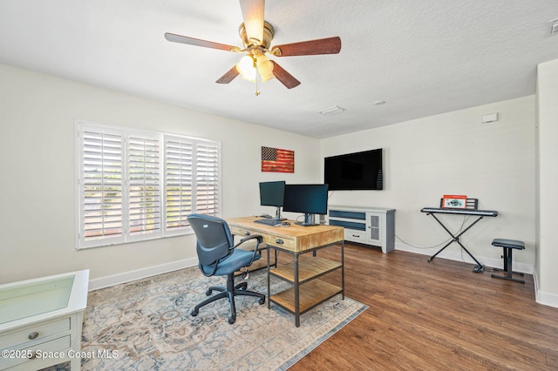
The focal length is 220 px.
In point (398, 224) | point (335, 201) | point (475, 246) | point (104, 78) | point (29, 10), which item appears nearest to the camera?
point (29, 10)

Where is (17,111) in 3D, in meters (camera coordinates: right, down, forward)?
(-2.82, -0.79, 2.34)

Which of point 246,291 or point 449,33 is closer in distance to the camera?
point 449,33

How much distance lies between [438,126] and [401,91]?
1.53 metres

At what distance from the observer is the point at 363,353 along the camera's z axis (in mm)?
1655

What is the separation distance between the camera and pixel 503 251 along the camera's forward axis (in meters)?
3.14

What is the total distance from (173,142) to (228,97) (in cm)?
112

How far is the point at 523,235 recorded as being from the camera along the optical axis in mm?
3131

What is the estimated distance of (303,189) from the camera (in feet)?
8.46

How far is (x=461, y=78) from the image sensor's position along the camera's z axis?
259 centimetres

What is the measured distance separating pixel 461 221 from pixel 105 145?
5.50 m

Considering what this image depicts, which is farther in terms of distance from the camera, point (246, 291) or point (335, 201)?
point (335, 201)

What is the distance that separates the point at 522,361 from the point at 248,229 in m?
2.44

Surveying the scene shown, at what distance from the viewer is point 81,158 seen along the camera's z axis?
2666 millimetres

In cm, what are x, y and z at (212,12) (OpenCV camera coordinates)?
(-49, -128, 160)

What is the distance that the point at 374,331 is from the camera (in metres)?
1.90

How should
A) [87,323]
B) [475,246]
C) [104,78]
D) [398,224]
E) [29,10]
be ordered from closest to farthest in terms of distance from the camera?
[29,10] < [87,323] < [104,78] < [475,246] < [398,224]

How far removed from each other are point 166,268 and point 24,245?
154 centimetres

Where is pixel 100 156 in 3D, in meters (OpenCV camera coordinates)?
(-2.29, -0.38, 2.78)

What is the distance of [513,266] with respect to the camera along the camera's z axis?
320 cm

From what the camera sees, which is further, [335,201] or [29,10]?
[335,201]

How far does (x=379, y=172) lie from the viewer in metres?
4.61

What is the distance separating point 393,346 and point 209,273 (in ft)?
5.58
